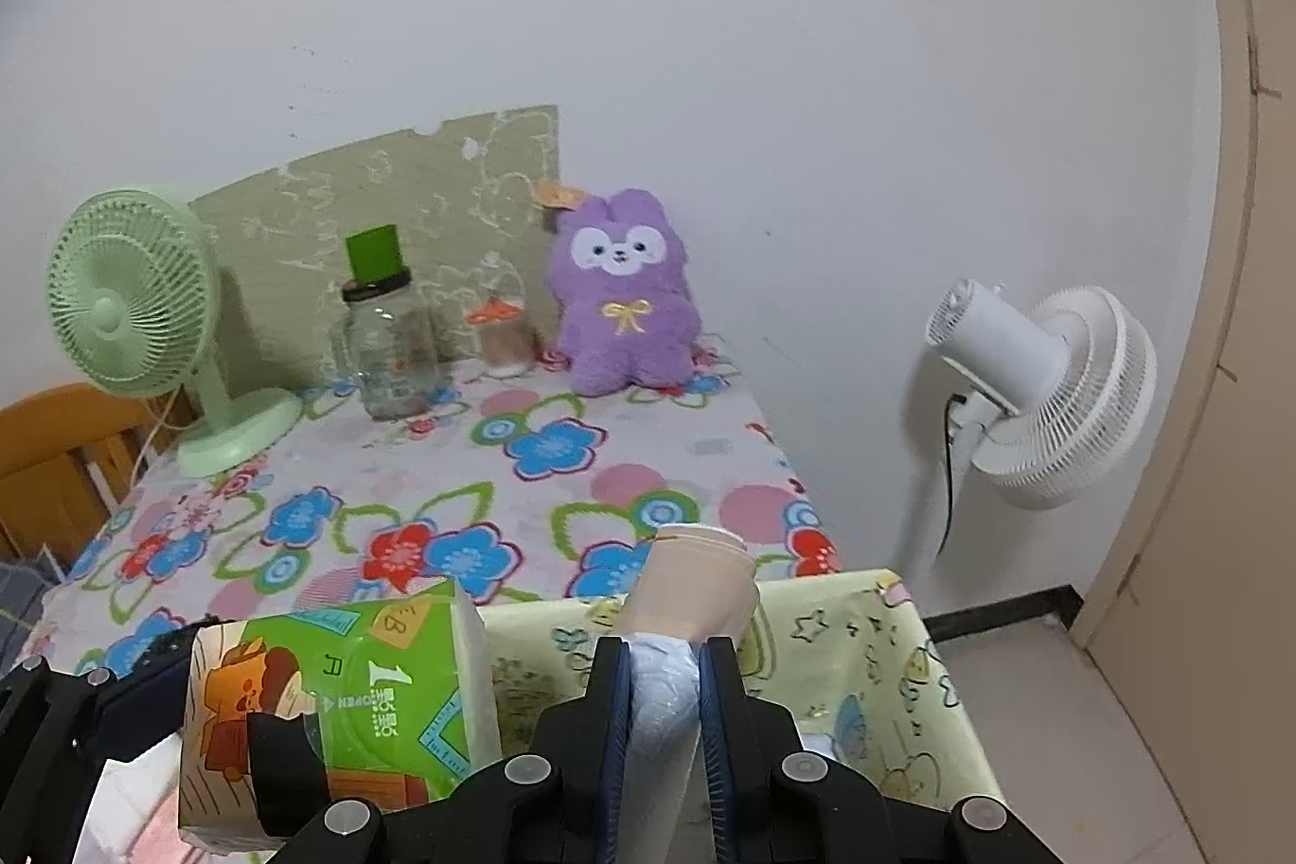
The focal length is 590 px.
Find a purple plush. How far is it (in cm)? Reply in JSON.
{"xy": [630, 324], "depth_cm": 51.3}
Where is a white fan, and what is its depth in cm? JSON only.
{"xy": [1062, 379], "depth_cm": 51.9}
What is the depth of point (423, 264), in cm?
57.7
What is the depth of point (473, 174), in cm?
52.8
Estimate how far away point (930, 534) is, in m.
0.92
